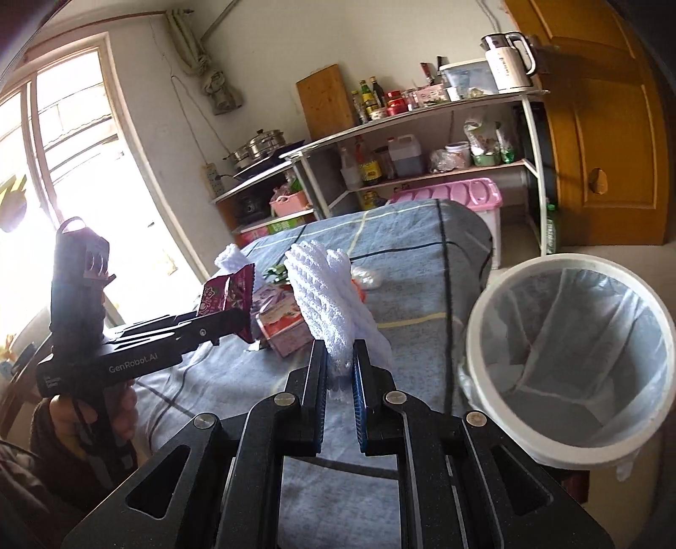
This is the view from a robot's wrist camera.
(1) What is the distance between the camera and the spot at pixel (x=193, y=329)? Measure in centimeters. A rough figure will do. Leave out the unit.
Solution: 16
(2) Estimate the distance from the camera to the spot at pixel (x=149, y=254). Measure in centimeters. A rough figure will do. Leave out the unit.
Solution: 281
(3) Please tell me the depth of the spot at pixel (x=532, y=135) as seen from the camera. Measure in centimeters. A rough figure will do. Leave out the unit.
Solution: 62
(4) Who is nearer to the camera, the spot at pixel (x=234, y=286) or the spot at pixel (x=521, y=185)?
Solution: spot at pixel (x=234, y=286)
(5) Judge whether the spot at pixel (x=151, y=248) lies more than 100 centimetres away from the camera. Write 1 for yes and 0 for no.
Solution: 1
